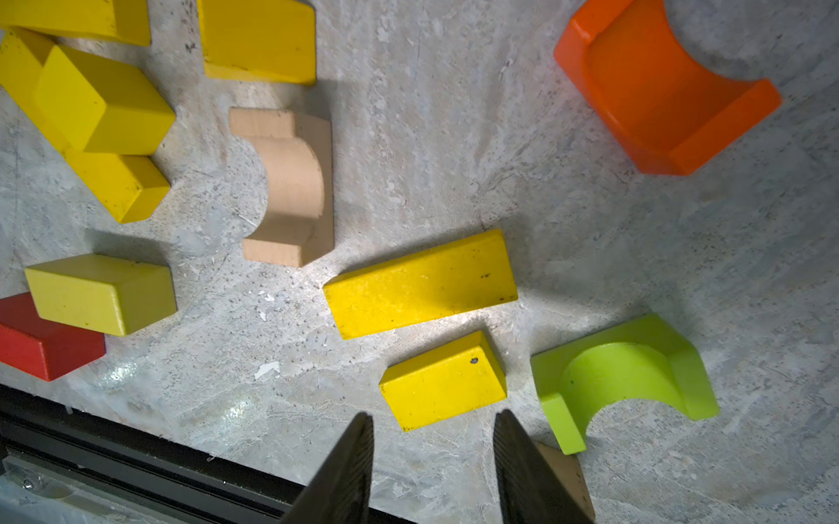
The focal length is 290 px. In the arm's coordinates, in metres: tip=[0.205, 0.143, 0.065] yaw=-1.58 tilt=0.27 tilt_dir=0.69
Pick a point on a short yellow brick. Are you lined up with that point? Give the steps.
Short yellow brick: at (442, 380)
Going straight down, the gripper lands at: (447, 328)
Error right in the image: about -0.001 m
Error up in the image: about -0.021 m
Image right, in the arm's axes = (cos(yaw), sin(yaw)) = (cos(-1.58), sin(-1.58)) = (-0.009, -1.000)
Image up, in the arm's axes = (-sin(yaw), cos(yaw)) = (1.000, -0.009)
Move = error right * image right + error up * image up = -0.001 * (-0.009, -1.000) + (-0.021) * (1.000, -0.009) = (-0.021, 0.001) m
New position = tip + move = (0.205, 0.143) + (-0.021, 0.001) = (0.184, 0.144) m
Distance to move = sqrt((-0.021)^2 + 0.001^2) = 0.021 m
Lined up (within 0.02 m)? 0.021 >= 0.02, so no
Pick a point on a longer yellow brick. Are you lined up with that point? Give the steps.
Longer yellow brick: at (420, 284)
Going straight down, the gripper lands at: (447, 328)
Error right in the image: about -0.012 m
Error up in the image: about 0.028 m
Image right, in the arm's axes = (cos(yaw), sin(yaw)) = (cos(-1.58), sin(-1.58)) = (-0.009, -1.000)
Image up, in the arm's axes = (-sin(yaw), cos(yaw)) = (1.000, -0.009)
Move = error right * image right + error up * image up = -0.012 * (-0.009, -1.000) + 0.028 * (1.000, -0.009) = (0.028, 0.012) m
New position = tip + move = (0.205, 0.143) + (0.028, 0.012) = (0.233, 0.155) m
Distance to move = sqrt(0.028^2 + 0.012^2) = 0.030 m
Lined up (within 0.02 m)? 0.030 >= 0.02, so no
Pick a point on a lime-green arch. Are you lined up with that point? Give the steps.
Lime-green arch: at (622, 376)
Going straight down, the gripper lands at: (447, 328)
Error right in the image: about 0.082 m
Error up in the image: about -0.009 m
Image right, in the arm's axes = (cos(yaw), sin(yaw)) = (cos(-1.58), sin(-1.58)) = (-0.009, -1.000)
Image up, in the arm's axes = (-sin(yaw), cos(yaw)) = (1.000, -0.009)
Move = error right * image right + error up * image up = 0.082 * (-0.009, -1.000) + (-0.009) * (1.000, -0.009) = (-0.010, -0.082) m
New position = tip + move = (0.205, 0.143) + (-0.010, -0.082) = (0.195, 0.061) m
Distance to move = sqrt((-0.010)^2 + (-0.082)^2) = 0.083 m
Lined up (within 0.02 m)? 0.083 >= 0.02, so no
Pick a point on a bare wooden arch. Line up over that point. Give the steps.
Bare wooden arch: at (290, 186)
Going straight down, the gripper lands at: (447, 328)
Error right in the image: about -0.073 m
Error up in the image: about 0.068 m
Image right, in the arm's axes = (cos(yaw), sin(yaw)) = (cos(-1.58), sin(-1.58)) = (-0.009, -1.000)
Image up, in the arm's axes = (-sin(yaw), cos(yaw)) = (1.000, -0.009)
Move = error right * image right + error up * image up = -0.073 * (-0.009, -1.000) + 0.068 * (1.000, -0.009) = (0.069, 0.072) m
New position = tip + move = (0.205, 0.143) + (0.069, 0.072) = (0.274, 0.215) m
Distance to move = sqrt(0.069^2 + 0.072^2) = 0.100 m
Lined up before moving (within 0.02 m)? 0.100 >= 0.02, so no
